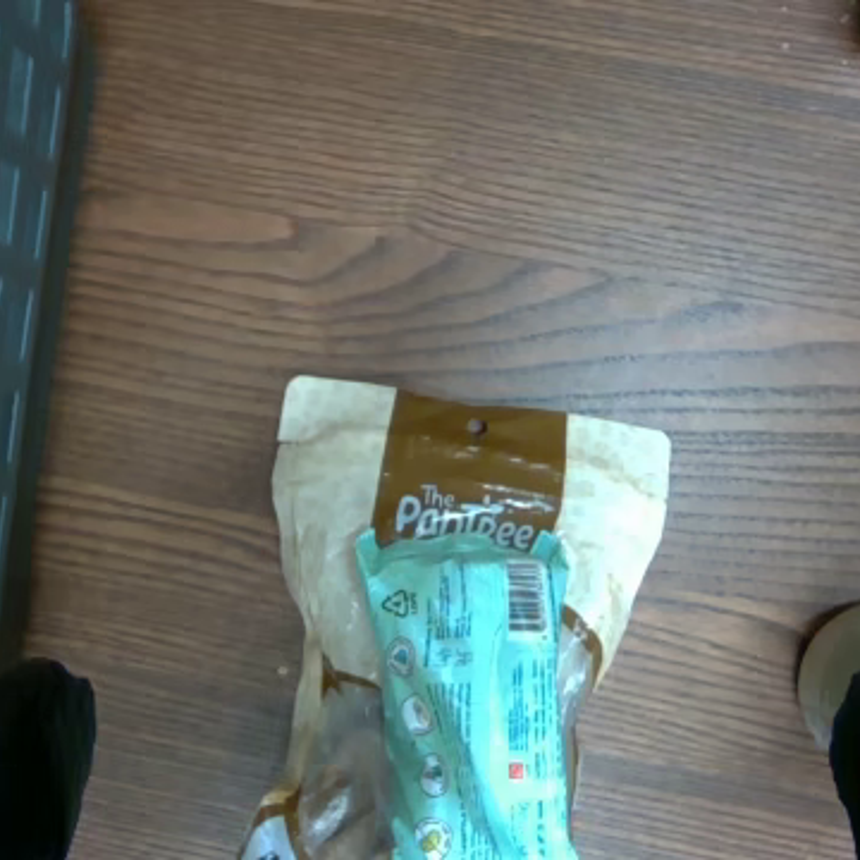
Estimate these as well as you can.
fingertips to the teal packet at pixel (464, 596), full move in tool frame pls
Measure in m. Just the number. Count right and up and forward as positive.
(0.004, -0.095, 0.143)
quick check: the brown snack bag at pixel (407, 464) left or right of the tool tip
left
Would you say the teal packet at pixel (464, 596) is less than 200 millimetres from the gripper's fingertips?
Yes.
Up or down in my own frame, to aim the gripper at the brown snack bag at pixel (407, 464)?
down
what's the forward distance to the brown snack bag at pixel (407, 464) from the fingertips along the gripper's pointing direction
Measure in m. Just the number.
0.186
